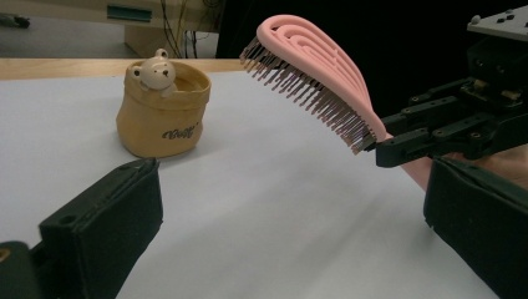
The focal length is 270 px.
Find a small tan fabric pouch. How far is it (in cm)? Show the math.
Location: (162, 109)
Endpoints: (124, 97), (203, 113)
Span in pixels = √((203 − 124)² + (113 − 97)²) = 81 px
Actual span ≈ 7.3 cm
Depth = focal length × actual span ÷ span in pixels = 270 × 7.3 ÷ 81 = 24.3 cm
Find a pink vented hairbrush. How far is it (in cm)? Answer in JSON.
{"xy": [311, 69], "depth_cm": 15.5}
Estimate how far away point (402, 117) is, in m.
0.24
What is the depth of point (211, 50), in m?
1.97
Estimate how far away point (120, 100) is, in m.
0.33
